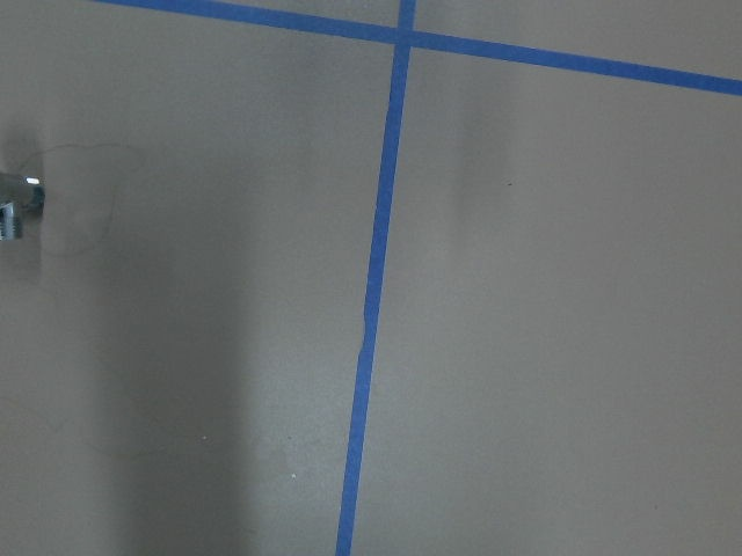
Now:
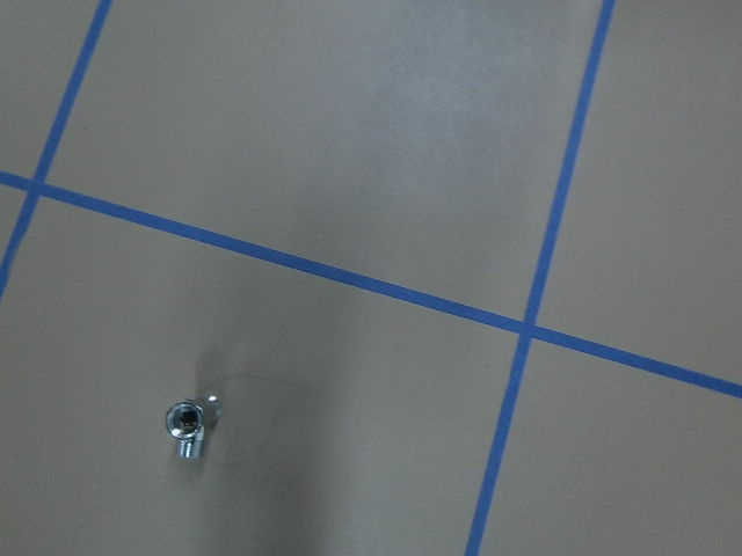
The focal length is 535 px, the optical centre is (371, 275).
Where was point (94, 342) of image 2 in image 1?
out of view
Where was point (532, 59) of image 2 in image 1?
out of view
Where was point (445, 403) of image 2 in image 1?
[317, 142]
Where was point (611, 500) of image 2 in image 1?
[523, 223]
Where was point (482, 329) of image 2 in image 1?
[348, 45]
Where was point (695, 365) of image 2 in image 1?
[605, 53]
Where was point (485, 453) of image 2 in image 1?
[373, 193]
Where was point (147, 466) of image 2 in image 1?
out of view
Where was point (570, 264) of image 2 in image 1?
out of view
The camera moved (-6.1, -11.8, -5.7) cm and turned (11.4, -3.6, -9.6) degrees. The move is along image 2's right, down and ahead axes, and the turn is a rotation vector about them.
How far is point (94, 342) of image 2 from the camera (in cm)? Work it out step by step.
Match in image 1: out of view, so can't triangulate
Depth: about 40.9 cm
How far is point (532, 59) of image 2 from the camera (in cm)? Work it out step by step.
Match in image 1: out of view, so can't triangulate
Depth: about 44.5 cm
